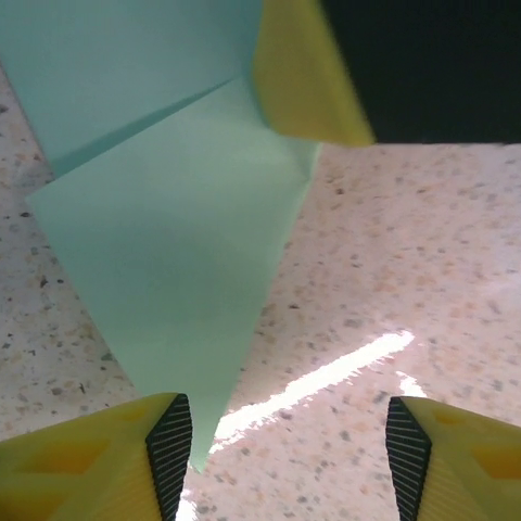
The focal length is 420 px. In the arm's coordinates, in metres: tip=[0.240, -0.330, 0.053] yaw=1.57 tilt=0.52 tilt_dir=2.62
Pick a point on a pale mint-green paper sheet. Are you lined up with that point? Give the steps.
Pale mint-green paper sheet: pixel (166, 217)
Where the gripper would land: (252, 363)
Error right in the image ~ -0.026 m
Error up in the image ~ 0.046 m
Image right, in the arm's axes = (cos(yaw), sin(yaw)) = (cos(1.57), sin(1.57)) = (0.001, 1.000)
Image up, in the arm's axes = (-sin(yaw), cos(yaw)) = (-1.000, 0.001)
Move = error right * image right + error up * image up = -0.026 * (0.001, 1.000) + 0.046 * (-1.000, 0.001) = (-0.046, -0.026) m
Goal = tip + move = (0.240, -0.330) + (-0.046, -0.026) = (0.194, -0.356) m
Distance to move = sqrt((-0.046)**2 + (-0.026)**2) = 0.053 m
Lined up (within 0.02 m)? 0.053 >= 0.02, so no
